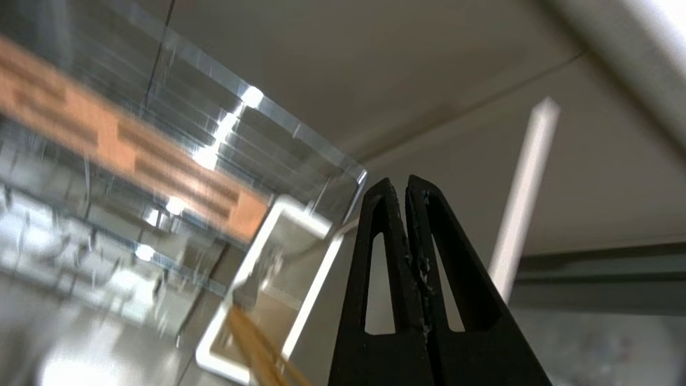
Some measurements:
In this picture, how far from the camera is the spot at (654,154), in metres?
0.450 metres
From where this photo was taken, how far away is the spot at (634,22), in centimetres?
32.0 centimetres
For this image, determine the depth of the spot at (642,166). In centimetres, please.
47.1 centimetres
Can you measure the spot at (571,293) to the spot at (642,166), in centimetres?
31.7 centimetres
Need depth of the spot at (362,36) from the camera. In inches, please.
18.5 inches
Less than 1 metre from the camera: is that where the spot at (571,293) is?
yes
